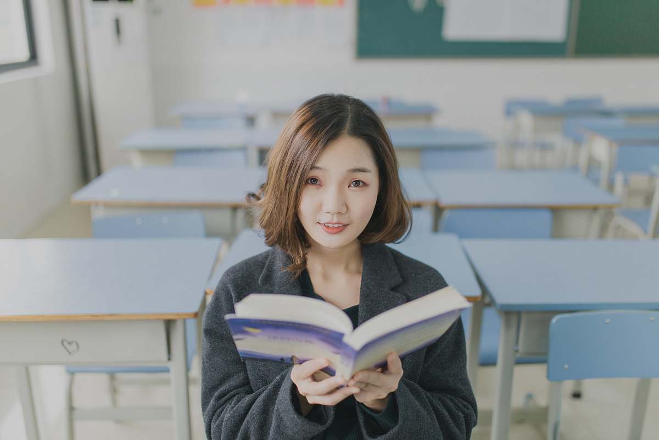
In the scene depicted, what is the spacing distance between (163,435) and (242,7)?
16.0 ft

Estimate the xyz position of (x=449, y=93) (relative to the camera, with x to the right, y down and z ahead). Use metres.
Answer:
(1.30, -1.37, 6.45)

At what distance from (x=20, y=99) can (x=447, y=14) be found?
4133 mm

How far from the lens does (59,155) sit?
483 centimetres

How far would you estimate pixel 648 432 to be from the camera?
2.12m

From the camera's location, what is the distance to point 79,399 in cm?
231

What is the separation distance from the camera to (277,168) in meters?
1.05

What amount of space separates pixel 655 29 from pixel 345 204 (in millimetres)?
6597

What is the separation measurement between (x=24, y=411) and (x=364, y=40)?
5.25 m

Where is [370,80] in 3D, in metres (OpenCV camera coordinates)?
(0.44, -1.49, 6.33)

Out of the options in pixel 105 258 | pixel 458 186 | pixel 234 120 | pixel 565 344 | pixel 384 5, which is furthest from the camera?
pixel 384 5

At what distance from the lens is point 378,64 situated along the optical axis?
630cm

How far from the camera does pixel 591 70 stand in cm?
643

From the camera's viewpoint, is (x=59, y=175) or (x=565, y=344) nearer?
(x=565, y=344)

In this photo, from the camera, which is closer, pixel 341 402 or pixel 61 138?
pixel 341 402

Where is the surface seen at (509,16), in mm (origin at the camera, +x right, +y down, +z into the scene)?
(1886, -2121, 6207)

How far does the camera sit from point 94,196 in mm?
2439

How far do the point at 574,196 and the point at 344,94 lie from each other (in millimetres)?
1652

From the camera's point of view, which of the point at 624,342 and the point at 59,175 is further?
the point at 59,175

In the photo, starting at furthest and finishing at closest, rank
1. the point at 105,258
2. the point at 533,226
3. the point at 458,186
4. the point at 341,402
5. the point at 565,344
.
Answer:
1. the point at 458,186
2. the point at 533,226
3. the point at 105,258
4. the point at 565,344
5. the point at 341,402

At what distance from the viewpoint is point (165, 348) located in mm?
1455

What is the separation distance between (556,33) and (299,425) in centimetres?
629

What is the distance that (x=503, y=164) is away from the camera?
20.2 ft
